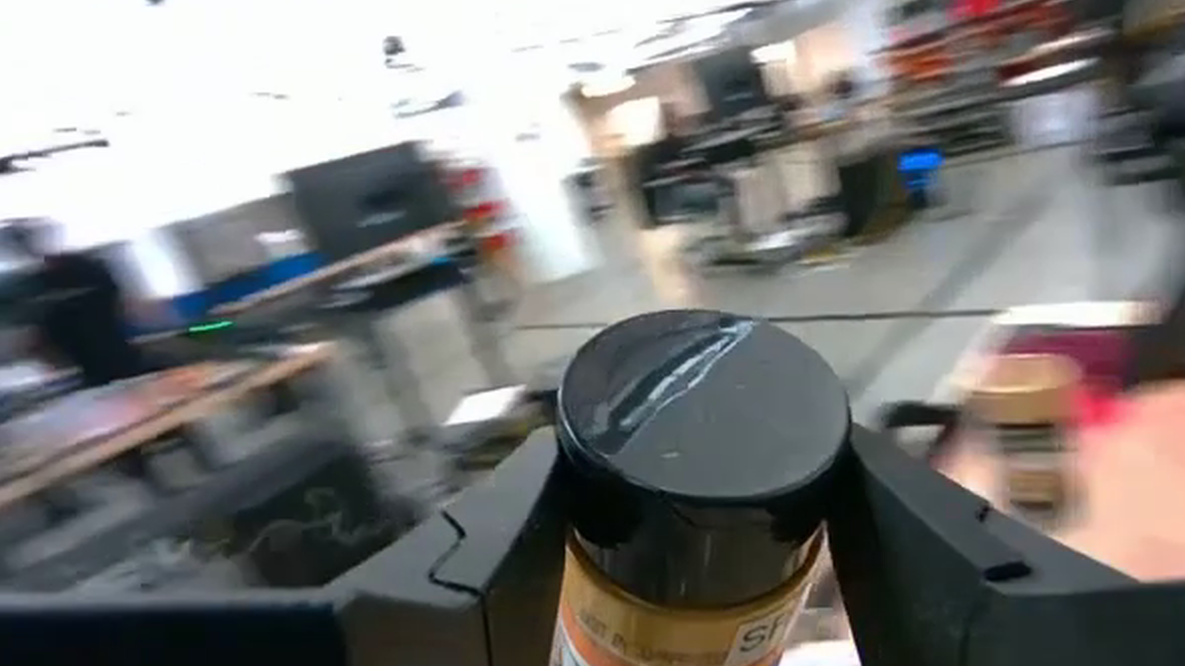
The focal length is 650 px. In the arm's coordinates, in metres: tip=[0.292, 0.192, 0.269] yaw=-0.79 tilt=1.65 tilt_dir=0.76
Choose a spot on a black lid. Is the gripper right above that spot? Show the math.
Black lid: pixel (683, 574)
Going straight down, the gripper lands at: (689, 453)
Error right in the picture ≈ -0.005 m
Error up in the picture ≈ -0.023 m
Picture right, in the arm's axes = (cos(yaw), sin(yaw)) = (cos(-0.79), sin(-0.79)) = (0.704, -0.710)
Picture up, in the arm's axes = (-sin(yaw), cos(yaw)) = (0.710, 0.704)
Move = error right × picture right + error up × picture up = -0.005 × (0.704, -0.710) + (-0.023) × (0.710, 0.704) = (-0.020, -0.013) m
New position = tip + move = (0.292, 0.192) + (-0.020, -0.013) = (0.272, 0.179) m
Distance to move = √((-0.020)² + (-0.013)²) = 0.024 m
Lined up (within 0.02 m)? 0.024 ≥ 0.02, so no
